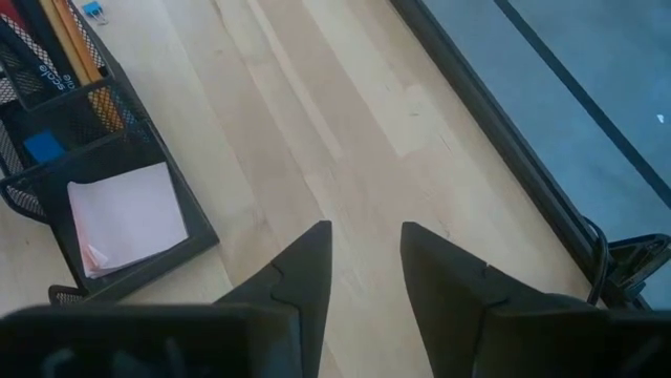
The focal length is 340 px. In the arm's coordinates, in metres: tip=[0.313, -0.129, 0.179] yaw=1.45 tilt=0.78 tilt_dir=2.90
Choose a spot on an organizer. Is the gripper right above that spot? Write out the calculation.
Organizer: pixel (137, 158)
Going straight down, the gripper lands at: (323, 301)
Offset right in the picture ≈ -0.155 m
Offset up in the picture ≈ 0.107 m
Picture right, in the arm's axes = (cos(yaw), sin(yaw)) = (cos(1.45), sin(1.45)) = (0.121, 0.993)
Picture up, in the arm's axes = (-sin(yaw), cos(yaw)) = (-0.993, 0.121)
Move = offset right × picture right + offset up × picture up = -0.155 × (0.121, 0.993) + 0.107 × (-0.993, 0.121) = (-0.125, -0.141) m
New position = tip + move = (0.313, -0.129) + (-0.125, -0.141) = (0.188, -0.270) m
Distance to move = √((-0.125)² + (-0.141)²) = 0.188 m
Lined up (within 0.02 m)? 0.188 ≥ 0.02, so no
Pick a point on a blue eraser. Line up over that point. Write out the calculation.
Blue eraser: pixel (45, 145)
Going straight down, the gripper lands at: (323, 301)
Offset right in the picture ≈ -0.225 m
Offset up in the picture ≈ 0.112 m
Picture right, in the arm's axes = (cos(yaw), sin(yaw)) = (cos(1.45), sin(1.45)) = (0.121, 0.993)
Picture up, in the arm's axes = (-sin(yaw), cos(yaw)) = (-0.993, 0.121)
Move = offset right × picture right + offset up × picture up = -0.225 × (0.121, 0.993) + 0.112 × (-0.993, 0.121) = (-0.138, -0.210) m
New position = tip + move = (0.313, -0.129) + (-0.138, -0.210) = (0.175, -0.339) m
Distance to move = √((-0.138)² + (-0.210)²) = 0.251 m
Lined up to begin with (within 0.02 m)? 0.251 ≥ 0.02, so no
